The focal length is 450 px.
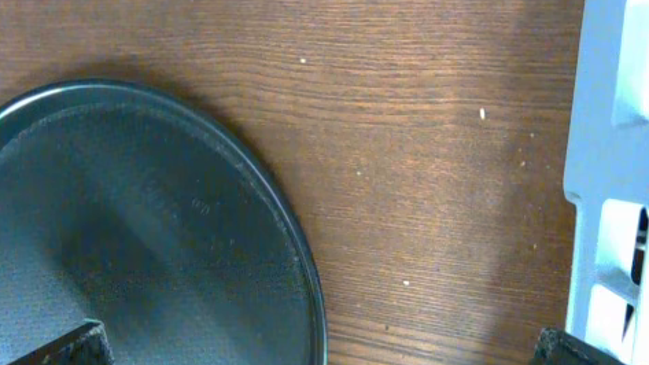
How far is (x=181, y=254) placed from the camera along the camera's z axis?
330mm

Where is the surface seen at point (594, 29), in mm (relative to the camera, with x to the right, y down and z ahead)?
(145, -82, 238)

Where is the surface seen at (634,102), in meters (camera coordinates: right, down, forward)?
(0.141, -0.036, 0.202)

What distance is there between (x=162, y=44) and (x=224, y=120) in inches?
3.03

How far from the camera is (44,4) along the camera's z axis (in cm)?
35.9

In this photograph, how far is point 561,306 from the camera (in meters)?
0.269

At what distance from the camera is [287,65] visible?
309 millimetres

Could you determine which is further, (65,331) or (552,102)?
(65,331)

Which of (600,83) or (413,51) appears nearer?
(600,83)

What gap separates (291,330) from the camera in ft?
1.015

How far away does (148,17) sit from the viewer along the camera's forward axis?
0.335m

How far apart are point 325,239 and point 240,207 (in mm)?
64

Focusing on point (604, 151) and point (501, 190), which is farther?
point (501, 190)

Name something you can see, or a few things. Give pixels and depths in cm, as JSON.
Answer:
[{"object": "grey lattice plastic crate", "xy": [634, 147], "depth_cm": 18.5}]

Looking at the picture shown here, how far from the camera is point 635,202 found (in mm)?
179

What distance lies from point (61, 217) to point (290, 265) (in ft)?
0.648

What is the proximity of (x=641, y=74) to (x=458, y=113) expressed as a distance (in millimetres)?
100

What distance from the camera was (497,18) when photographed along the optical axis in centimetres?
27.4
